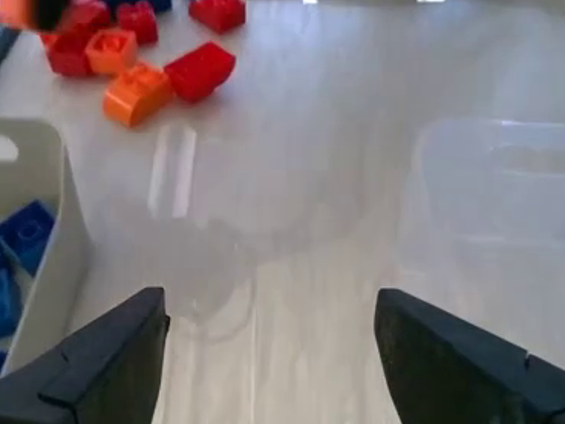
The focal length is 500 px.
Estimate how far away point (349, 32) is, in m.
0.429
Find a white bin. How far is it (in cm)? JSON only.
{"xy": [550, 230], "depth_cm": 29.0}
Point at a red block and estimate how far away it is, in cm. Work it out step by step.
Position in the image: (199, 71)
Opposite edges: (173, 88), (231, 55)
Span in pixels = √((231 − 173)² + (88 − 55)²) = 67 px
Actual span ≈ 5.2 cm
Distance = focal length × actual span / span in pixels = 500 × 5.2 / 67 = 38.8 cm
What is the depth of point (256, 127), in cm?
36.5
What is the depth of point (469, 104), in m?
0.367
